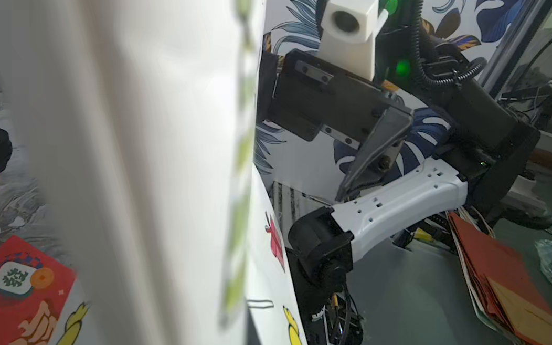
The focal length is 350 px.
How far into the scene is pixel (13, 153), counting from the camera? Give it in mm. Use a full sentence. Relative to the camera, pixel (13, 153) sits at a depth of 583 millimeters.
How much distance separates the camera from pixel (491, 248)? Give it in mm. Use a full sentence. The distance from the camera to pixel (491, 248) is 914 millimeters.
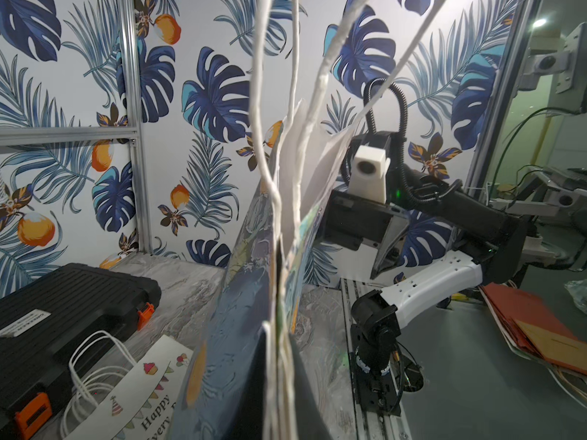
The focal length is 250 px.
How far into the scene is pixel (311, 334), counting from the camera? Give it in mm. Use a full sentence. Relative to the camera, pixel (311, 334) sits at a depth of 622 millimeters.
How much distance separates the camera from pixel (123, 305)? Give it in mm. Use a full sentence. The distance from the camera to pixel (123, 305) is 518 millimeters.
